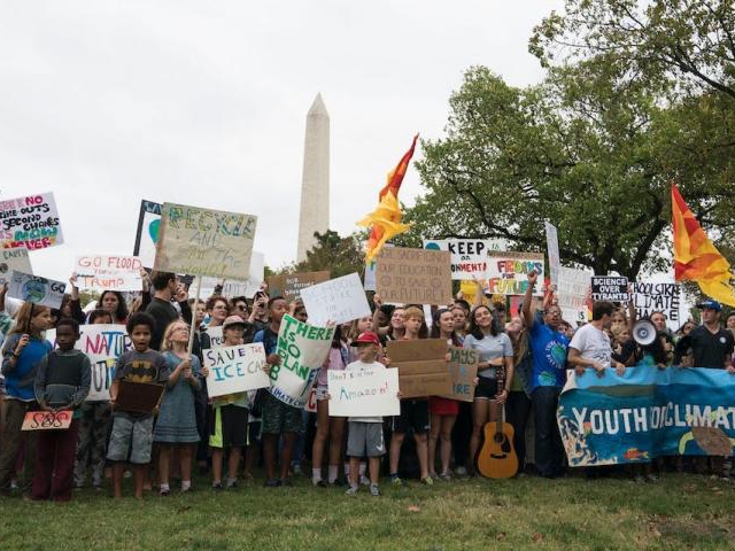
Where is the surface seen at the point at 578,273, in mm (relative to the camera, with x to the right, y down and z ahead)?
(4151, -34, 16581)

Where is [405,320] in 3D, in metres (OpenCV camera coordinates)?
(0.43, 0.51, 9.45)

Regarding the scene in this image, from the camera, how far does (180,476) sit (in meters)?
9.10

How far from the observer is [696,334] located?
10555 mm

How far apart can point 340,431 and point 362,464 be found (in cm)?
47

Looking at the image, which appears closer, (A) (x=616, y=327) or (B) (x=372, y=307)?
(A) (x=616, y=327)

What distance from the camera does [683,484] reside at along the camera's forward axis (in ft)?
29.9

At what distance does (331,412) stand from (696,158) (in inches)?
630

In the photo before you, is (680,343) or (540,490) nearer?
(540,490)

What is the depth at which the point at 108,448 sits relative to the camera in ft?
27.6

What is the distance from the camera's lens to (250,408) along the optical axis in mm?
9406

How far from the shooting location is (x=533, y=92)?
3408 centimetres

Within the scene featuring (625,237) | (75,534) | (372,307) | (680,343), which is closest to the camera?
(75,534)

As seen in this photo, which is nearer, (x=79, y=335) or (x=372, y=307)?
(x=79, y=335)

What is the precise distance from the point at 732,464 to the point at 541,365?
3125mm

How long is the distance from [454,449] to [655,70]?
1343 cm

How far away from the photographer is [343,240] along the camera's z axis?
1969 inches

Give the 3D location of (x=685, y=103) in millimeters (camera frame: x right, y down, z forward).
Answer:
(7940, -4293, 20979)

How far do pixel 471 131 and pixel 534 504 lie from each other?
2747 centimetres

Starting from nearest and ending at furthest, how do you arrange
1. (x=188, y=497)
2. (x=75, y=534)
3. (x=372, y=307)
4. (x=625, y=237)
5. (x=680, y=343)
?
(x=75, y=534), (x=188, y=497), (x=680, y=343), (x=372, y=307), (x=625, y=237)

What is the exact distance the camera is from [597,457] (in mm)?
9511

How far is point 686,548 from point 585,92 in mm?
17866

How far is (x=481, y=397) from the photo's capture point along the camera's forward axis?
9694 mm
